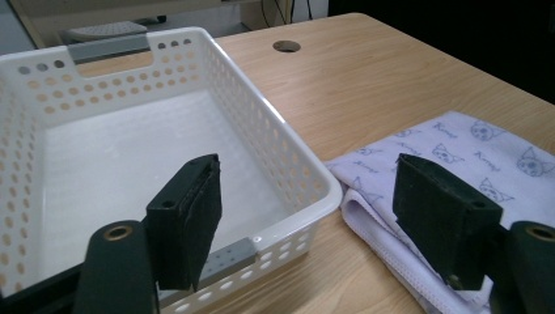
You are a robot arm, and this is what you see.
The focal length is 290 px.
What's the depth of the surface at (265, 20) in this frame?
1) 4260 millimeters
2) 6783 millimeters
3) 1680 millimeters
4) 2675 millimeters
3
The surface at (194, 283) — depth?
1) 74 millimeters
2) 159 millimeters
1
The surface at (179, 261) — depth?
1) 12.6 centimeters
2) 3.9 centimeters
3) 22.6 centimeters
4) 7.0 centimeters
4
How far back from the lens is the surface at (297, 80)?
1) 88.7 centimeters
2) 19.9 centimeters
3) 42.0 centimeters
3
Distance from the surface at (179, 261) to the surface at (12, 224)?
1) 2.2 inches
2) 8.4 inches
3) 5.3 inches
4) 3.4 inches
2
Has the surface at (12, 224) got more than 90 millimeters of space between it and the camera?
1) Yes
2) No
1
